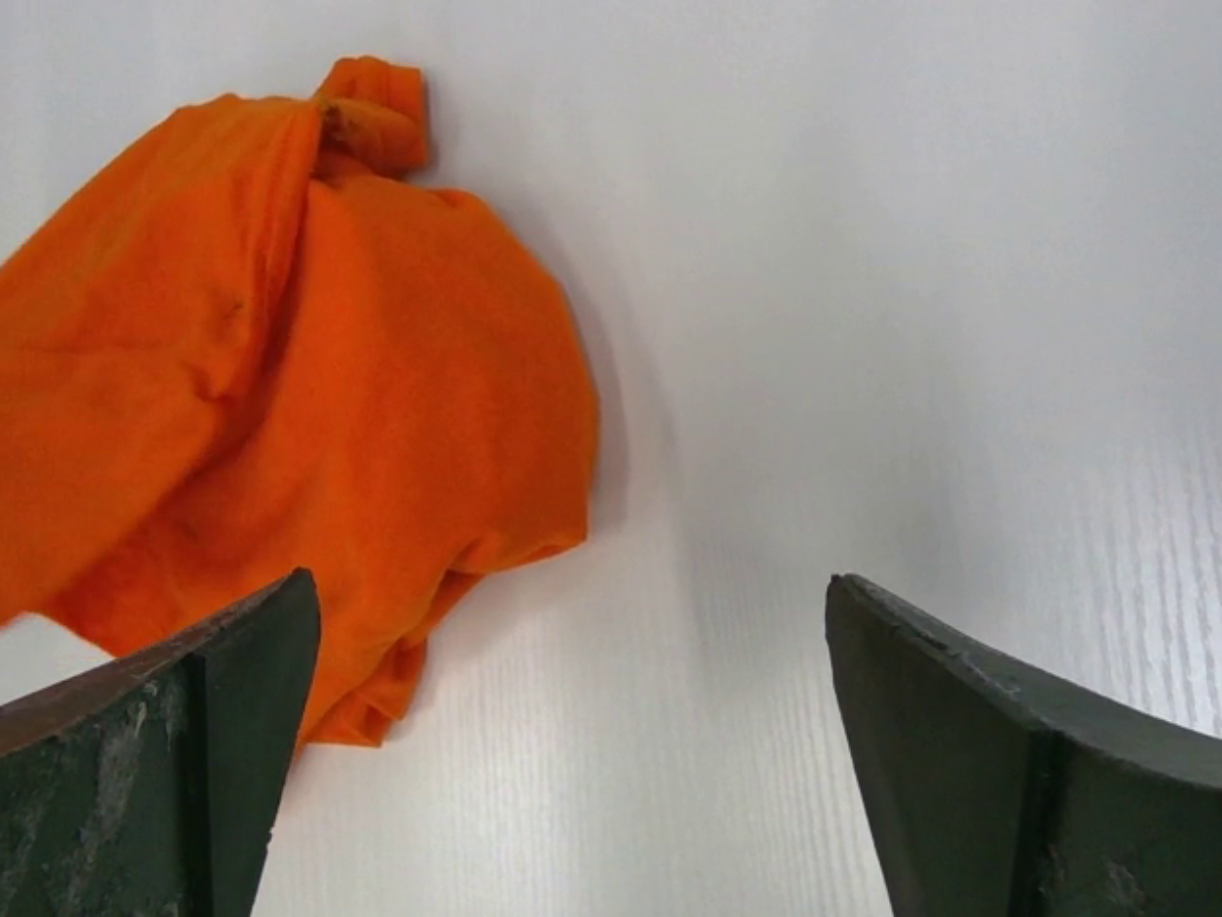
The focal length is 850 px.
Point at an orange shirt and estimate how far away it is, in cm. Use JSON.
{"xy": [253, 390], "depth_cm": 25.8}
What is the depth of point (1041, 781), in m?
0.08
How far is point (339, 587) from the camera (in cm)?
24.1
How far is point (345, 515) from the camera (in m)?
0.24
